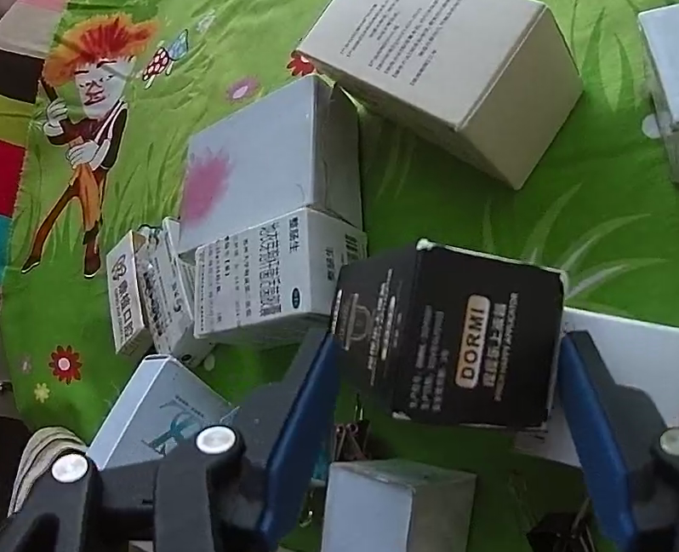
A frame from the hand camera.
Is the distance from the camera to the point at (246, 301) smaller than the distance from the camera to the point at (585, 399)? (yes/no)
no
which is deeper the point at (375, 491) or the point at (7, 188)
point at (7, 188)
What's the depth of the point at (296, 147) in this frame? Give it in centimetres. Leave out the unit.
21.0
Compute the depth of the point at (170, 387) in camera coordinates. Give it in centimetres. Leave out the unit.
21.3
